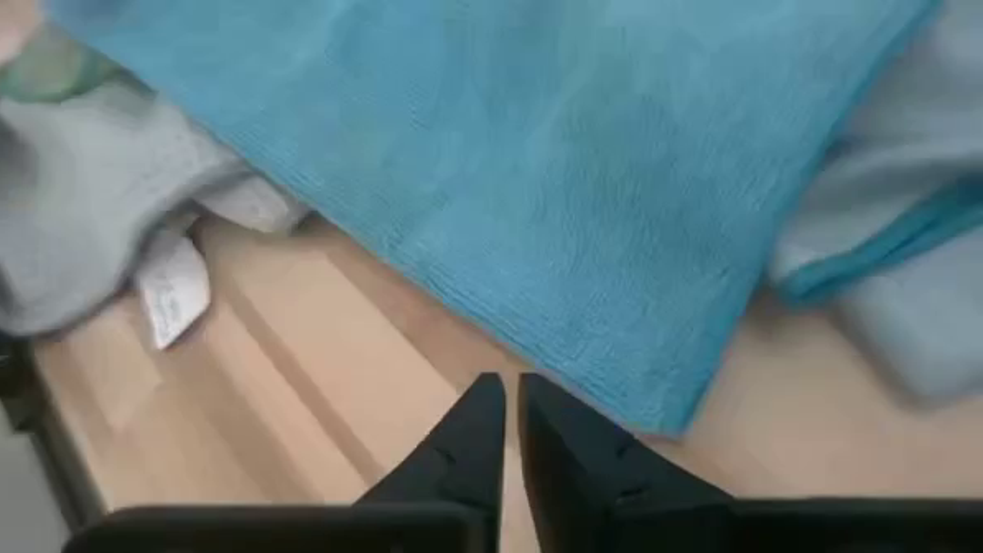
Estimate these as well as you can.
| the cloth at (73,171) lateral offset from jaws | 20.2 cm to the left |
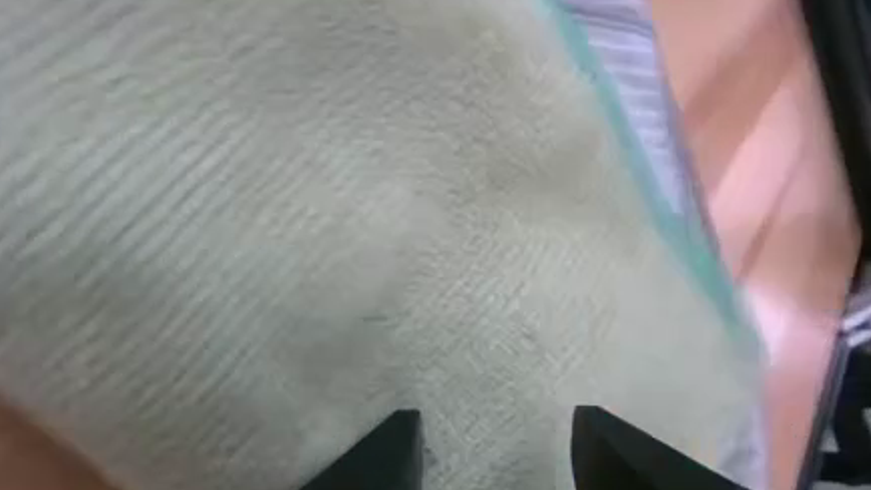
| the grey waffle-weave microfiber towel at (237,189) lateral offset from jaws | 4.1 cm to the left |
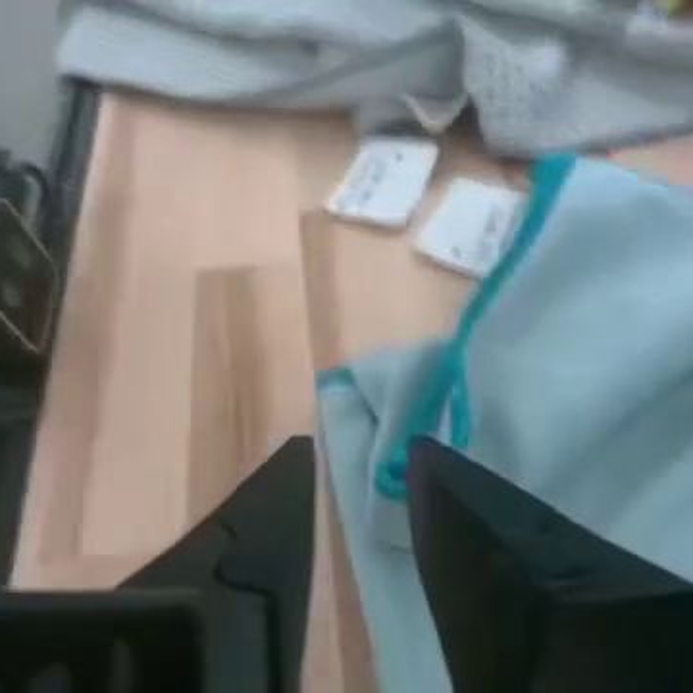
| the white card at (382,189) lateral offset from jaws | 2.3 cm to the right |
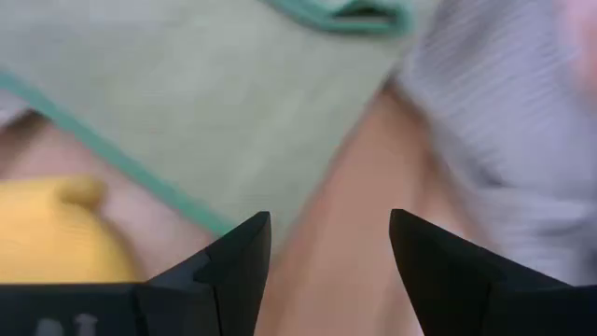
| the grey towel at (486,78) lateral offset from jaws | 11.6 cm to the right |
